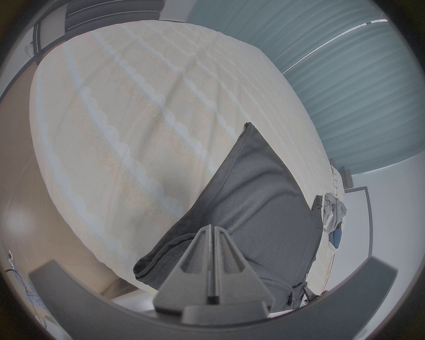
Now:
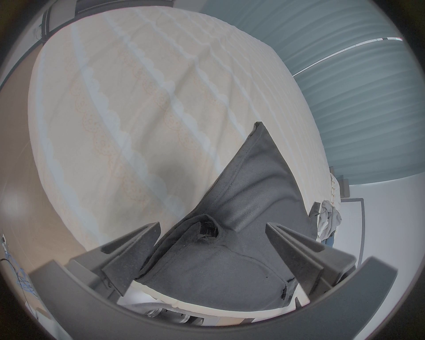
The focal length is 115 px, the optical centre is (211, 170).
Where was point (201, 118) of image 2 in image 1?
[191, 125]
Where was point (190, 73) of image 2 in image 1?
[178, 84]
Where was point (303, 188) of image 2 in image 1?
[302, 182]
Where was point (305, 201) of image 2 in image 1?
[305, 194]
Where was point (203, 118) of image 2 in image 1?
[194, 125]
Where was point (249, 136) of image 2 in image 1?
[239, 137]
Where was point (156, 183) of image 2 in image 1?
[155, 186]
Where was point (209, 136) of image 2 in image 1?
[201, 141]
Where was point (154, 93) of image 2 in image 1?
[147, 106]
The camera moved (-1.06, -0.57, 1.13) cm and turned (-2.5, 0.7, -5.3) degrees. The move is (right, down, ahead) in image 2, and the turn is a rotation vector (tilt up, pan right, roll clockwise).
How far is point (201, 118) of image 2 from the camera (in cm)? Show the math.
In image 1: (191, 125)
Lens distortion: small
Corrected for the turn = (191, 125) rotated by (2.5, -0.7, 5.3) degrees = (194, 117)
Shift in x = 194 - 201 = -7 px, too small to triangulate
Estimated depth ≈ 14.4 cm
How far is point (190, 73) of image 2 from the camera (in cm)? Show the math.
In image 1: (178, 84)
Lens distortion: too large to triangulate
Estimated depth ≈ 14.2 cm
